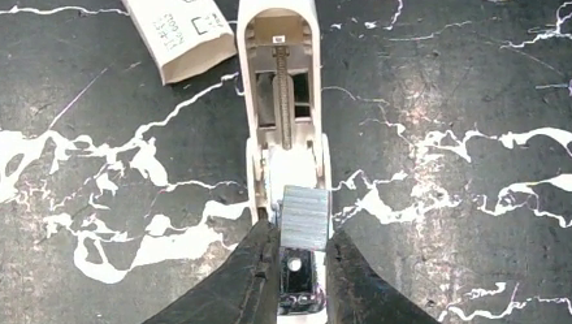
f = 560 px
Input: Would you say the spot at pixel [384, 34] sits under 54cm away from the camera? (Y/N)
Output: Y.
Input: Tell me the distance from the viewpoint to the spot at pixel [468, 73]. (Unit: cm) Number only.
Output: 21.6
Input: From the camera, how far is the spot at pixel [394, 34] in cm? Number only.
Output: 22.1
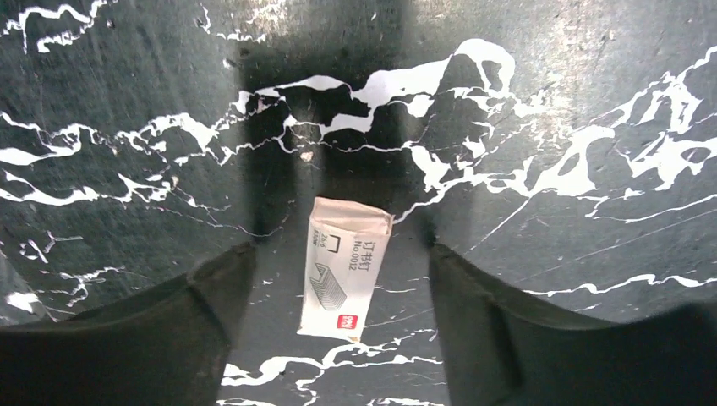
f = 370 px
Input: Would you say the spot at pixel [98, 170] sits under 19cm away from the camera? (Y/N)
Output: Y.
Input: Tell me the distance from the viewpoint to the spot at pixel [561, 167]. (Unit: cm) Number only.
Output: 13.2
Input: From the camera, how far is the spot at pixel [409, 24] in cm? Number only.
Output: 10.9
